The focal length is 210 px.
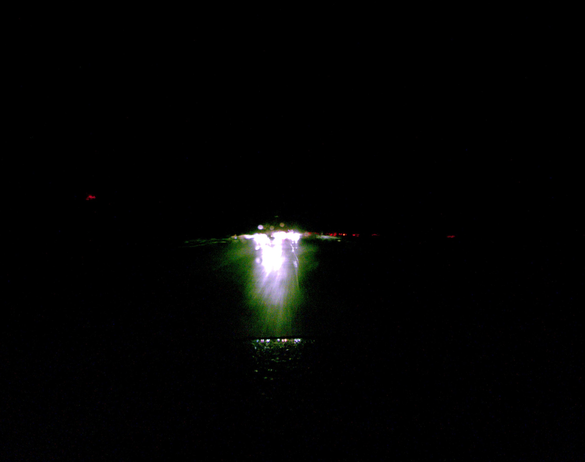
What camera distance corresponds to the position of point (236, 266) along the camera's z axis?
1059cm

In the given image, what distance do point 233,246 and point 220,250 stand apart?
7.31m

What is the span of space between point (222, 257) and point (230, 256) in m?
0.56

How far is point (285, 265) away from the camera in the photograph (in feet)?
34.7

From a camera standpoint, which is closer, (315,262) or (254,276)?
(254,276)

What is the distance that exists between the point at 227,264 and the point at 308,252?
7.06 m

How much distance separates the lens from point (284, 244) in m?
28.7

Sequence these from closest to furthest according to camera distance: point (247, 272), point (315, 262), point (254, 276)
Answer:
point (254, 276)
point (247, 272)
point (315, 262)

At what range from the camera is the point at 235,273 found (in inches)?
347

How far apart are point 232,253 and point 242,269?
8.55 m

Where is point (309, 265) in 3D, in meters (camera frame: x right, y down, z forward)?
(0.81, 1.62, 10.34)

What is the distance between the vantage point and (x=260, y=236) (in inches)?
2702

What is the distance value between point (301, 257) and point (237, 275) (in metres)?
5.74

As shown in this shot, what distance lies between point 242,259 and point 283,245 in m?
12.2

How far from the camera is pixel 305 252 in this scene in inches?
658

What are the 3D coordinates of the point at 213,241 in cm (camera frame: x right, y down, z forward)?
(-1746, 172, 4475)

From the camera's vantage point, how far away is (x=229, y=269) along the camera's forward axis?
9.97 m

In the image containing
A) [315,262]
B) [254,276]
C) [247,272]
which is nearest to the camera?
[254,276]

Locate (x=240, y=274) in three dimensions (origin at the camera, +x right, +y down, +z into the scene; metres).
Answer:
(-2.23, 1.73, 8.67)

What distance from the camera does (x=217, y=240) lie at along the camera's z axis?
1881 inches

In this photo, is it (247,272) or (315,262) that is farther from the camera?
(315,262)

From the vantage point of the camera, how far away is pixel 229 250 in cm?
2068
